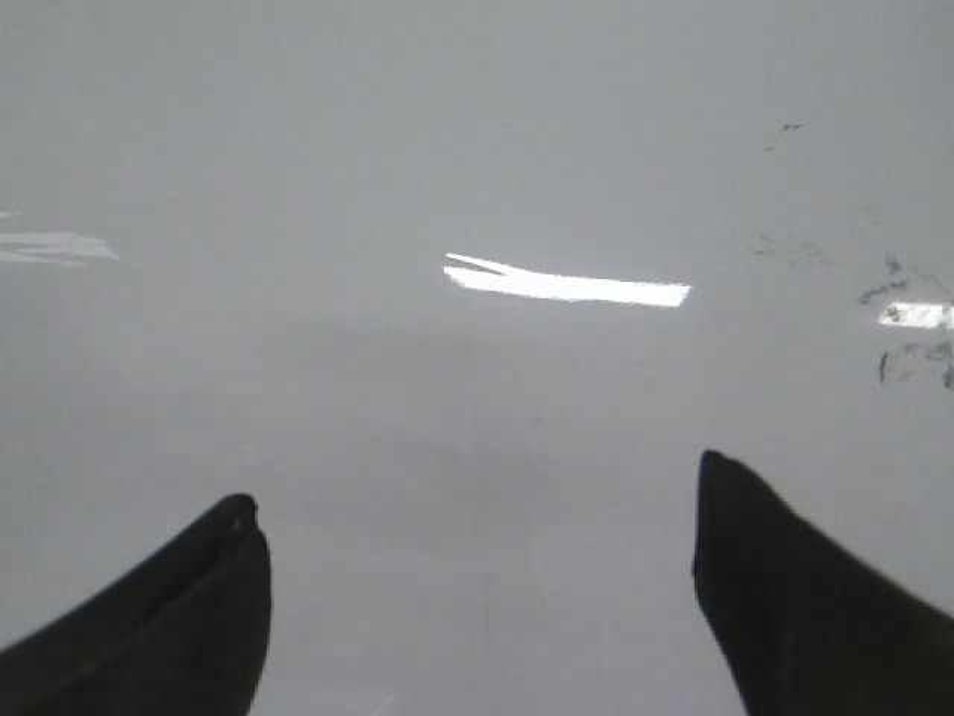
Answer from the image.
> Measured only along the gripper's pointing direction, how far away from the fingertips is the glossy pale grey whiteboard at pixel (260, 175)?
10.1 inches.
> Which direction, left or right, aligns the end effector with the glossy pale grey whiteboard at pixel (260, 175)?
Left.
